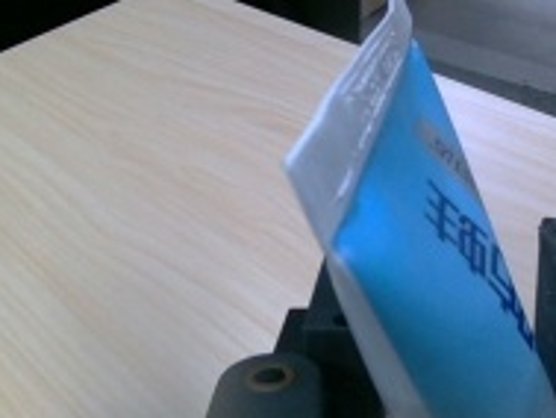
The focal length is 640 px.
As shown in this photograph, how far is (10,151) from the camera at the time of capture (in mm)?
466

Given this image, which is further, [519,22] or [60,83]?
[519,22]

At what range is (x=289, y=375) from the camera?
7.2cm

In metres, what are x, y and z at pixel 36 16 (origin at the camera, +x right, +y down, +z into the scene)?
(-0.403, -0.330, 1.215)

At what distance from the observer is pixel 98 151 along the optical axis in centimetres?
44.9

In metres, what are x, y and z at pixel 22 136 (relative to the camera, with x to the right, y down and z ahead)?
(-0.168, -0.048, 0.477)

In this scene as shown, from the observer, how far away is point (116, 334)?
32.6cm

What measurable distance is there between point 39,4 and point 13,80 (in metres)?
0.743

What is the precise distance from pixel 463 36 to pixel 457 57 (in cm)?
9.1

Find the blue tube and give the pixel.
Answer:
(433, 310)

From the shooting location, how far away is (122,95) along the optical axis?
499 millimetres

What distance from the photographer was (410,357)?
0.066 metres

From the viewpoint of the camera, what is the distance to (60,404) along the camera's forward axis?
0.987ft

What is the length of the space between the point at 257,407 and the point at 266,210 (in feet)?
1.009

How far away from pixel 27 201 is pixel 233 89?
15.4cm

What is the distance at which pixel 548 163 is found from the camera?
1.176 feet

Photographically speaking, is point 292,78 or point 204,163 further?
point 292,78
